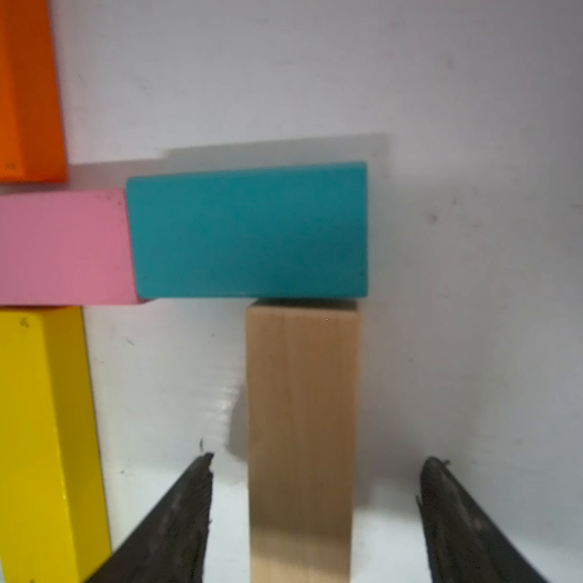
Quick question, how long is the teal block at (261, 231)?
approximately 2.3 inches
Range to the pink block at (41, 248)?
approximately 3.4 inches
